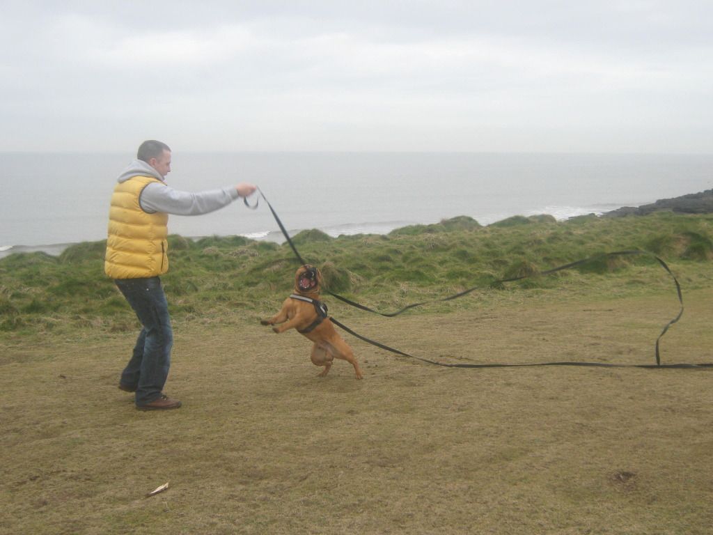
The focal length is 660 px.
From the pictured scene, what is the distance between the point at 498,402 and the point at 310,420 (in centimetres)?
149

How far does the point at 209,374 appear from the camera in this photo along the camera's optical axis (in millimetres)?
6312

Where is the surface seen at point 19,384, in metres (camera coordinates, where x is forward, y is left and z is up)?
(5.94, 3.04, -1.06)

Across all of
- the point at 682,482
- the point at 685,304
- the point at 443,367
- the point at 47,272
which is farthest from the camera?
the point at 47,272

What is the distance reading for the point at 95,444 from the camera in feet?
14.4

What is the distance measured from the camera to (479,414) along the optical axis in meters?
4.92

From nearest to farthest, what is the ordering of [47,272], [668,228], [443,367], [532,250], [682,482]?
[682,482] → [443,367] → [47,272] → [532,250] → [668,228]

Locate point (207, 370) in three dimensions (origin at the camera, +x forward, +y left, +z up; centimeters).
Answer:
(649, 146, -101)

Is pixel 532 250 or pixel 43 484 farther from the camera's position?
pixel 532 250

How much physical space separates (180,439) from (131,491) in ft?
2.49

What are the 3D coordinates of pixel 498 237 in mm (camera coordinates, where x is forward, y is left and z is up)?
(17891, -3864, 803)

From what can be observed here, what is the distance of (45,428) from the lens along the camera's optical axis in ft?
15.4

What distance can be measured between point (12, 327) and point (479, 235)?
511 inches

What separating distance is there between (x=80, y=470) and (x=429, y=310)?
6621 mm

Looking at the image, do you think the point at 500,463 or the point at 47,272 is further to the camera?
the point at 47,272

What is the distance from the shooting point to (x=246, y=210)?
221ft

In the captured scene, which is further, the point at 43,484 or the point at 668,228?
the point at 668,228

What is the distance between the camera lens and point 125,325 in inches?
348

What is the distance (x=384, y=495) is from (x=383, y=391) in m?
1.96

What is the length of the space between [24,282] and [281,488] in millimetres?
9884

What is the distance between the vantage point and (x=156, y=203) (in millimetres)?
4766

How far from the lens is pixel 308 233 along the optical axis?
2317 cm

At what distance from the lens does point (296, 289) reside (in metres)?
5.74
